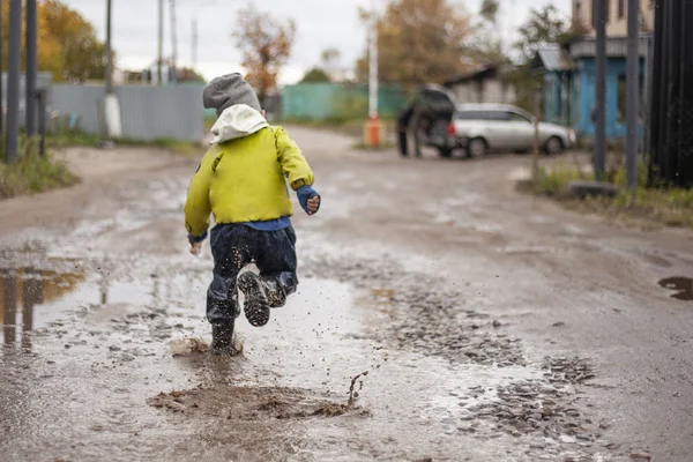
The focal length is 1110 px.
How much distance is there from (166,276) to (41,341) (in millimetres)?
2836

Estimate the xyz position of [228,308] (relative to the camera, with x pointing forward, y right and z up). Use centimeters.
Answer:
(618, -66, -43)

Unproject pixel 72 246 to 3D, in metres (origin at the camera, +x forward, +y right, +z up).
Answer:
(10.98, -2.70, -0.15)

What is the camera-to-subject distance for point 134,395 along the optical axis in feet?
17.6

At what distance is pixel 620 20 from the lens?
3462 centimetres

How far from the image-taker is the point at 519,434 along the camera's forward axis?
4766 mm

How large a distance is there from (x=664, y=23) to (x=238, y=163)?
11995mm

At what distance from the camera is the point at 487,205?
16.9 meters

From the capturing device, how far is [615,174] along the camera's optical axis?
57.8ft

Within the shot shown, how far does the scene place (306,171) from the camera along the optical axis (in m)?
5.90

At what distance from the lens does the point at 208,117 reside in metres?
60.8

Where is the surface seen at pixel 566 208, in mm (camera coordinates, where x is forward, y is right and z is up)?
(16078, 3175, 325)

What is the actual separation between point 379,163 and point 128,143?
25.8 feet

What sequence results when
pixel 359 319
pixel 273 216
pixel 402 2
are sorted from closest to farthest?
pixel 273 216 → pixel 359 319 → pixel 402 2

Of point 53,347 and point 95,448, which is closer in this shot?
point 95,448

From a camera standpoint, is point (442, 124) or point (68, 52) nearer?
point (442, 124)

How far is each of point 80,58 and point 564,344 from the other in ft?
139

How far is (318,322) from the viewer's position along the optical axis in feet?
24.7

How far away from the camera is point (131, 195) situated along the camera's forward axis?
17344mm

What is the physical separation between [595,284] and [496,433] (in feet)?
14.7

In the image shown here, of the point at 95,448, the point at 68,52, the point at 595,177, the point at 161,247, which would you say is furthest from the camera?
the point at 68,52

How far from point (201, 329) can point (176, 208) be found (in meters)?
8.42

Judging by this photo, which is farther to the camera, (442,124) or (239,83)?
(442,124)
